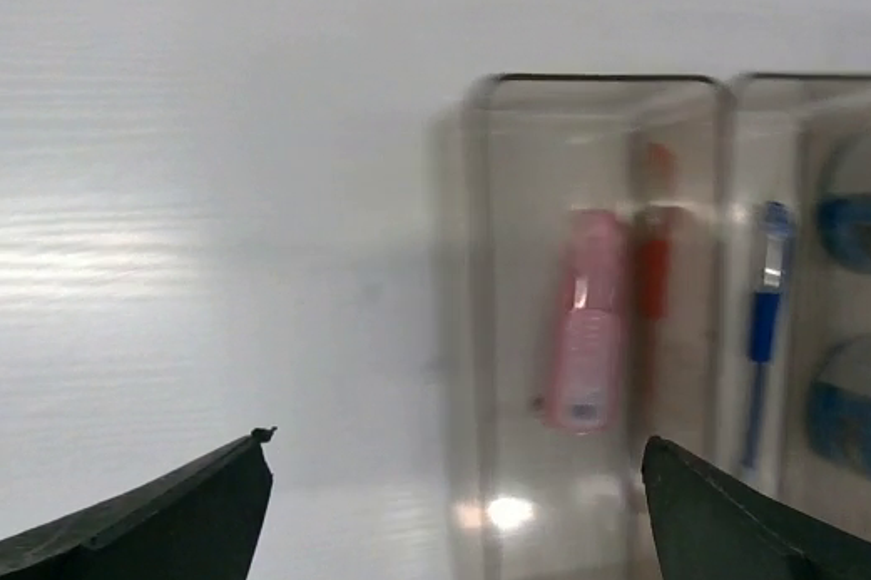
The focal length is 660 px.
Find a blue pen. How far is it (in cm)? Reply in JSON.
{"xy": [774, 216], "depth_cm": 27.0}
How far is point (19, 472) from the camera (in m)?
0.218
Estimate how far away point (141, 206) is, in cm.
21.0
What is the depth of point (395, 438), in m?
0.250
